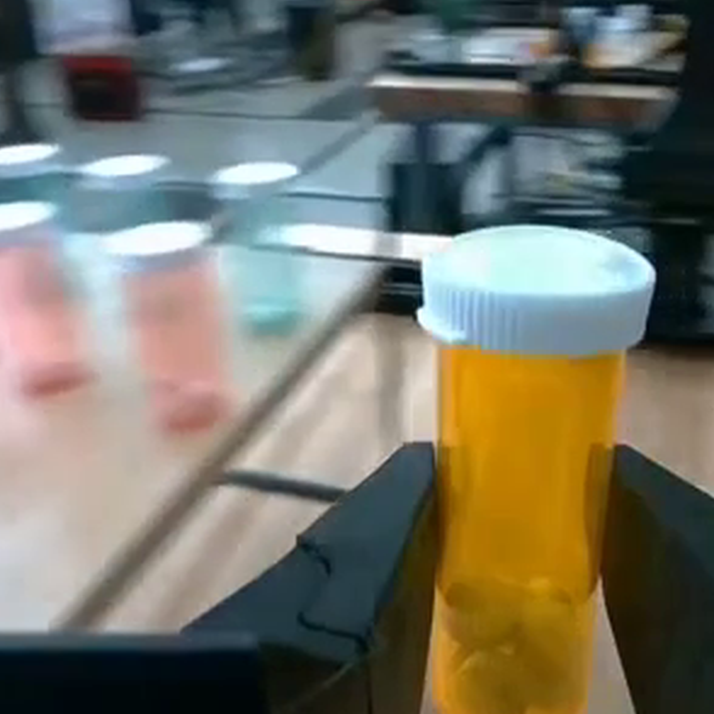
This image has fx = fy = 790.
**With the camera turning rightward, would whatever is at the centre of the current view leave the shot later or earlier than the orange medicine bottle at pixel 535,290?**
earlier

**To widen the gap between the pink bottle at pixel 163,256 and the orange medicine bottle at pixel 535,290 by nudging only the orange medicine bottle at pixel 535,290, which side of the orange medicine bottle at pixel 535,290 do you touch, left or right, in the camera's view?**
left

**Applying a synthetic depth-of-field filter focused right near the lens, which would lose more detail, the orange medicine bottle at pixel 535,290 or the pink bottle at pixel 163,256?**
the pink bottle

